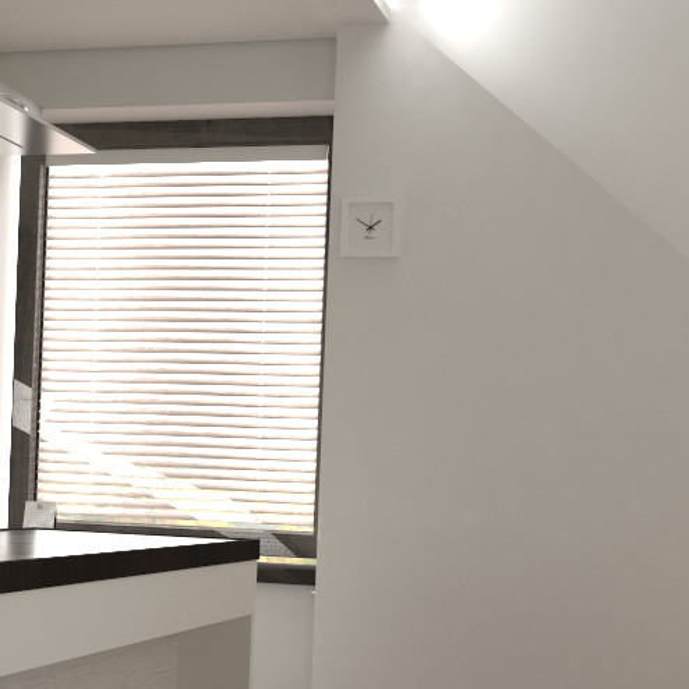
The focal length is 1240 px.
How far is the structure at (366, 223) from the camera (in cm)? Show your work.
Edge pixels: (340, 227), (401, 227)
True size ≈ 18.0 cm
Size in the image = 401 - 340 = 61 px
Distance from the camera = focal length · true size / size in the image = 1240 · 18.0 / 61 = 365.9 cm
